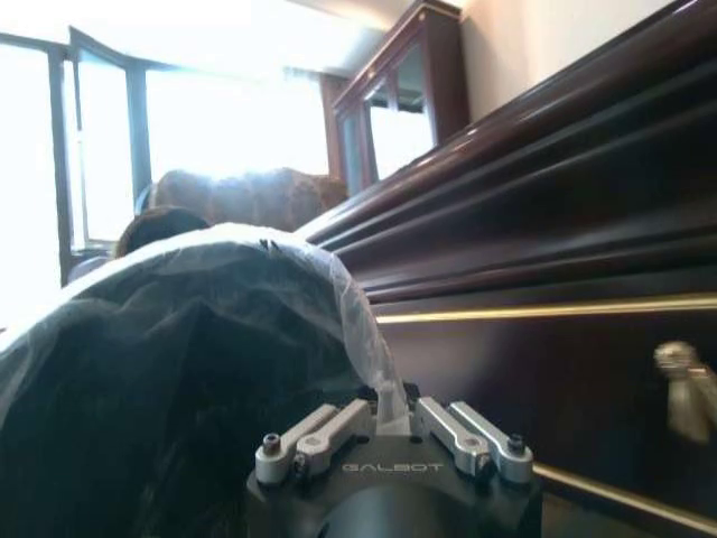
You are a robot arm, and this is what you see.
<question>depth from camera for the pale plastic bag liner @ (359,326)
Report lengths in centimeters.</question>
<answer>about 22.4 cm</answer>
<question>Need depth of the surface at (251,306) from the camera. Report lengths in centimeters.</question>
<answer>about 25.8 cm</answer>
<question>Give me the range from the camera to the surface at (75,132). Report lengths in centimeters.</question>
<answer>about 285.4 cm</answer>
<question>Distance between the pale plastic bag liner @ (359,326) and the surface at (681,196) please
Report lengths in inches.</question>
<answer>about 7.4 in</answer>
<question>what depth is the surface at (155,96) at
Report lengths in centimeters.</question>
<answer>about 342.2 cm</answer>
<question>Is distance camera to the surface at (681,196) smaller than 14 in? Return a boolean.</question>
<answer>true</answer>
